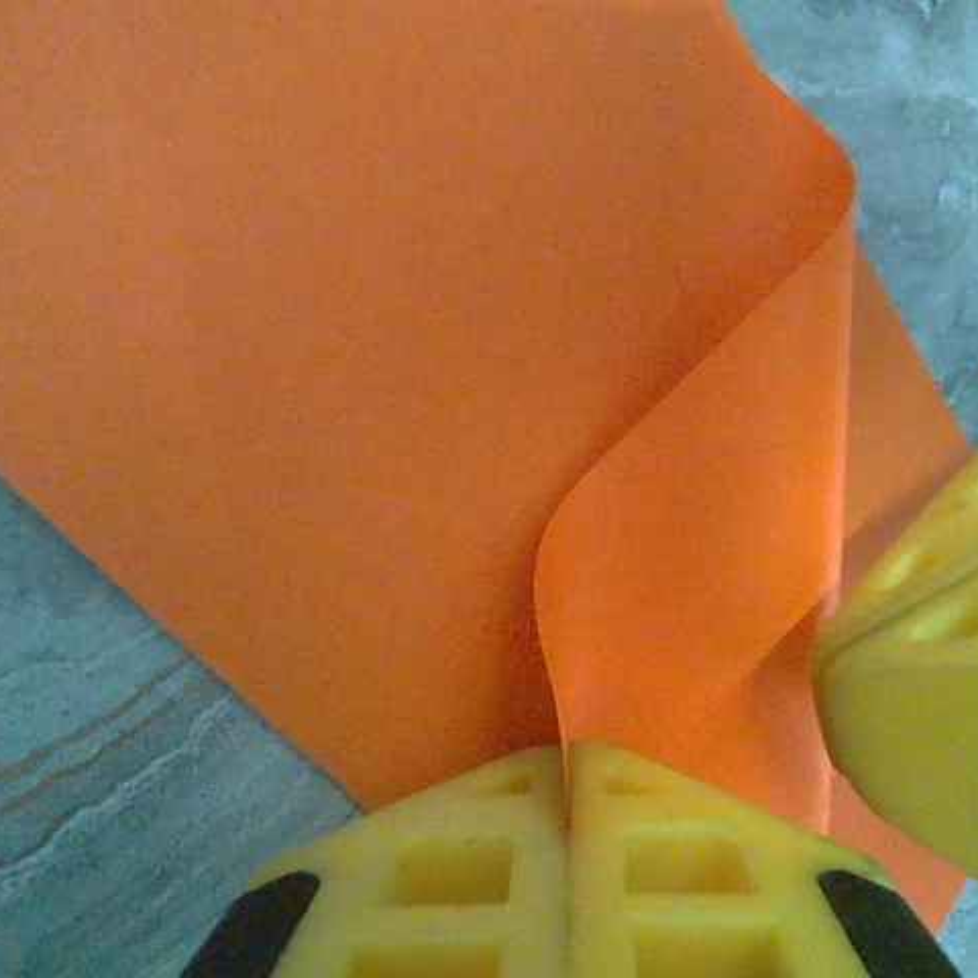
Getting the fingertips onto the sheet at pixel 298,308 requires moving 2.7 centimetres left, 5.3 centimetres up and 1.1 centimetres forward.
